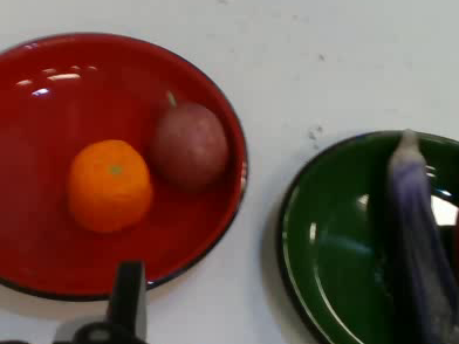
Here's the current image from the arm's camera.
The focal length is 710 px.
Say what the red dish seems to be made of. It looks like enamel-coated metal.
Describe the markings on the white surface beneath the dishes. It has a few scattered small dark specks and smudges.
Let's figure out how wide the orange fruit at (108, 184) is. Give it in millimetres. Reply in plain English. I'd put it at 62 mm.
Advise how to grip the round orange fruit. Grip gently around its sides.
